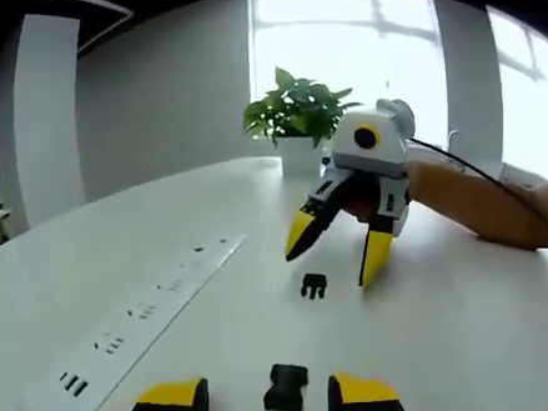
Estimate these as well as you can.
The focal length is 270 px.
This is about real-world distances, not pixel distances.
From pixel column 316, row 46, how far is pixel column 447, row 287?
246.2 cm
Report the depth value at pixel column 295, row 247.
23.7 cm
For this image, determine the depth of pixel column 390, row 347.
14.2 cm
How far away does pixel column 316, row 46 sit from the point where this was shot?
210.6 cm
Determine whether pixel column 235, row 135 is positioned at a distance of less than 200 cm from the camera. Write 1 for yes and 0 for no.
0
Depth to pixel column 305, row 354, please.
14.3 cm
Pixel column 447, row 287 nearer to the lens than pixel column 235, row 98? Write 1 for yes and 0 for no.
1
